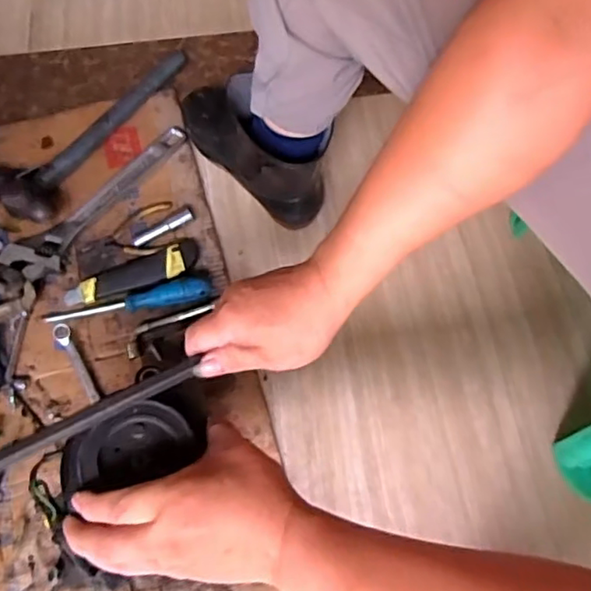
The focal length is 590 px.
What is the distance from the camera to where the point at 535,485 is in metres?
0.649

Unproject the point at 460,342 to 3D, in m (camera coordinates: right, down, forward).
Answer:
(0.192, 0.050, 0.705)

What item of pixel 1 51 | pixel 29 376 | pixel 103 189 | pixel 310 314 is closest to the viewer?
pixel 310 314

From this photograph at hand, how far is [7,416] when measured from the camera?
65.3 cm

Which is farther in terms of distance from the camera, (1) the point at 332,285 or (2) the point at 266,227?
(2) the point at 266,227

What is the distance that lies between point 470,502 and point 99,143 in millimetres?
614

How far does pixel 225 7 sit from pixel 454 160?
70.7cm

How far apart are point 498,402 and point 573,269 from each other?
1.090ft

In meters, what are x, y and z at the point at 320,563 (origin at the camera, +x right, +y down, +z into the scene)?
(0.014, 0.155, 0.368)

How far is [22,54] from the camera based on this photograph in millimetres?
847

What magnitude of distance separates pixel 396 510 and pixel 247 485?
0.937 feet

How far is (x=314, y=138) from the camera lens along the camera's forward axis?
617 millimetres

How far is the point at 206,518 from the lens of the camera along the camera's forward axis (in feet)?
1.277

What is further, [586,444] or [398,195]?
[586,444]

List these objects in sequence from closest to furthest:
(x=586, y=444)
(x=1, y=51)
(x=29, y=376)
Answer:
(x=586, y=444) < (x=29, y=376) < (x=1, y=51)

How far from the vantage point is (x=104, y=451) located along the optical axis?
44.5 centimetres

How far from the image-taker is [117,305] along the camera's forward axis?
27.44 inches

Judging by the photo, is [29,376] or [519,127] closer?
[519,127]

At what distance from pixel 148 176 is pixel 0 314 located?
0.807 ft

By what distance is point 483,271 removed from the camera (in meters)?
0.752

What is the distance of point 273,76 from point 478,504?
1.567 feet

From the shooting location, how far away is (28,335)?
69.4 centimetres

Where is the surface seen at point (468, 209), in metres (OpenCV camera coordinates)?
(0.110, -0.057, 0.376)
